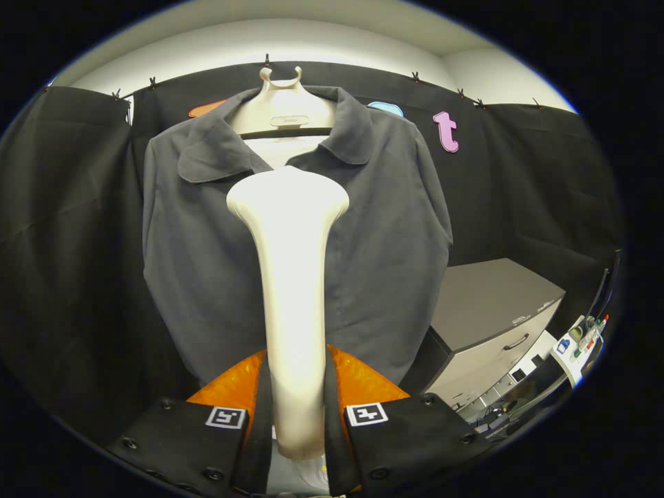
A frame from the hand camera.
Prompt: what is distance between the dark grey shirt seen at x=382, y=242 and the garment steamer seen at x=292, y=277
Tell me briefly.
Response: About 22.5cm apart.

Prompt: So how far is the spot at x=338, y=373 from the spot at x=393, y=167? Tell me briefly.
Response: Around 30.0cm.

Prompt: Tell me the distance from the viewpoint to the garment steamer seen at x=292, y=277. Tell me briefly.
Response: I'd say 11.5cm.

Prompt: please estimate depth for the spot at x=340, y=346
Tell me briefly.
Response: I'd say 33.8cm.

